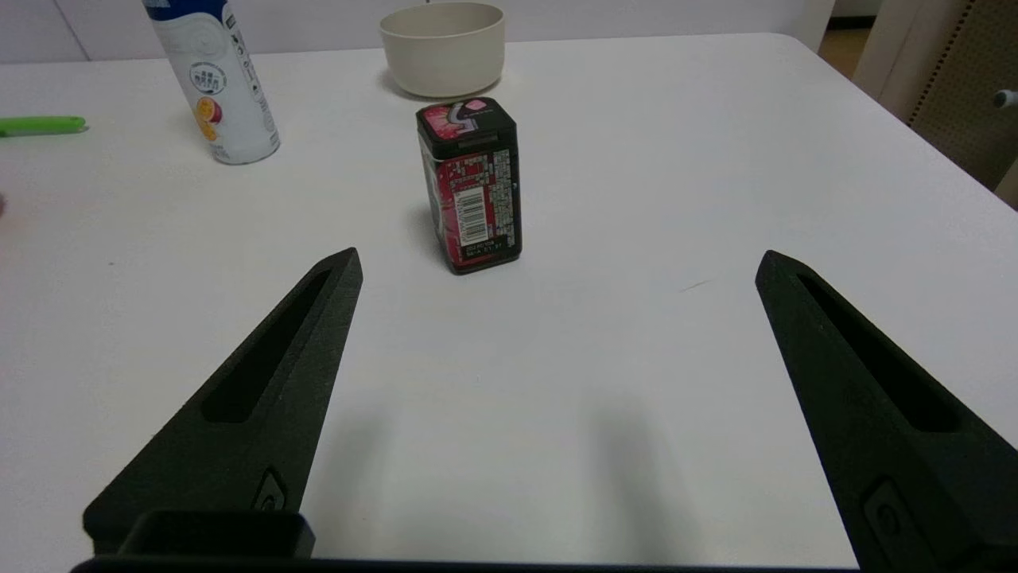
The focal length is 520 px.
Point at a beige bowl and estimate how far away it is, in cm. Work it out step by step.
Location: (443, 38)
Edge pixels: (384, 49), (503, 49)
Size in pixels = 503 - 384 = 119 px
Real size ~ 10.4 cm
Distance = focal length * real size / size in pixels = 520 * 10.4 / 119 = 45.4 cm
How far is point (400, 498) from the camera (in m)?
0.190
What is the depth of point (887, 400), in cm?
8.2
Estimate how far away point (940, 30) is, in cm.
115.8
